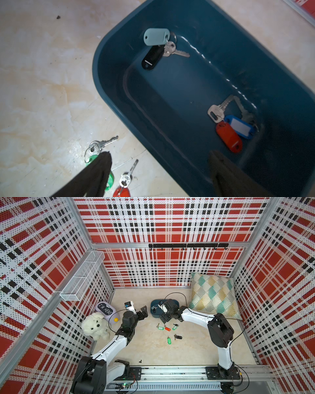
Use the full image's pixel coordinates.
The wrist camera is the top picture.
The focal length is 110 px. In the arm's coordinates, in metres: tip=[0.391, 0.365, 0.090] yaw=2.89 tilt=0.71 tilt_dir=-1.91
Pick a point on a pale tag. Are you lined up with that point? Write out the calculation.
Pale tag: pixel (157, 36)
Going straight down, the gripper lands at: (158, 158)
Error right in the image ≈ -0.001 m
Error up in the image ≈ 0.148 m
Image right, in the arm's axes = (cos(yaw), sin(yaw)) = (cos(2.89), sin(2.89)) = (-0.969, 0.249)
Image up, in the arm's axes = (-sin(yaw), cos(yaw)) = (-0.249, -0.969)
Move = error right · image right + error up · image up = -0.001 · (-0.969, 0.249) + 0.148 · (-0.249, -0.969) = (-0.036, -0.144) m
New position = tip + move = (0.391, 0.365) + (-0.036, -0.144) = (0.355, 0.221) m
Distance to move = √((-0.036)² + (-0.144)²) = 0.148 m
Lined up (within 0.02 m)? 0.148 ≥ 0.02, so no
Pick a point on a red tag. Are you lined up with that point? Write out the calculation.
Red tag: pixel (229, 136)
Going straight down, the gripper lands at: (158, 158)
Error right in the image ≈ 0.111 m
Error up in the image ≈ 0.013 m
Image right, in the arm's axes = (cos(yaw), sin(yaw)) = (cos(2.89), sin(2.89)) = (-0.969, 0.249)
Image up, in the arm's axes = (-sin(yaw), cos(yaw)) = (-0.249, -0.969)
Move = error right · image right + error up · image up = 0.111 · (-0.969, 0.249) + 0.013 · (-0.249, -0.969) = (-0.111, 0.015) m
New position = tip + move = (0.391, 0.365) + (-0.111, 0.015) = (0.280, 0.380) m
Distance to move = √((-0.111)² + 0.015²) = 0.112 m
Lined up (within 0.02 m)? 0.112 ≥ 0.02, so no
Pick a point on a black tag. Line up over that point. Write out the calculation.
Black tag: pixel (152, 58)
Going straight down, the gripper lands at: (158, 158)
Error right in the image ≈ -0.006 m
Error up in the image ≈ 0.125 m
Image right, in the arm's axes = (cos(yaw), sin(yaw)) = (cos(2.89), sin(2.89)) = (-0.969, 0.249)
Image up, in the arm's axes = (-sin(yaw), cos(yaw)) = (-0.249, -0.969)
Move = error right · image right + error up · image up = -0.006 · (-0.969, 0.249) + 0.125 · (-0.249, -0.969) = (-0.025, -0.123) m
New position = tip + move = (0.391, 0.365) + (-0.025, -0.123) = (0.366, 0.242) m
Distance to move = √((-0.025)² + (-0.123)²) = 0.126 m
Lined up before moving (within 0.02 m)? 0.126 ≥ 0.02, so no
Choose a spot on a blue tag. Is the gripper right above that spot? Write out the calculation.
Blue tag: pixel (240, 126)
Going straight down, the gripper lands at: (158, 158)
Error right in the image ≈ 0.132 m
Error up in the image ≈ 0.027 m
Image right, in the arm's axes = (cos(yaw), sin(yaw)) = (cos(2.89), sin(2.89)) = (-0.969, 0.249)
Image up, in the arm's axes = (-sin(yaw), cos(yaw)) = (-0.249, -0.969)
Move = error right · image right + error up · image up = 0.132 · (-0.969, 0.249) + 0.027 · (-0.249, -0.969) = (-0.135, 0.007) m
New position = tip + move = (0.391, 0.365) + (-0.135, 0.007) = (0.256, 0.372) m
Distance to move = √((-0.135)² + 0.007²) = 0.135 m
Lined up (within 0.02 m)? 0.135 ≥ 0.02, so no
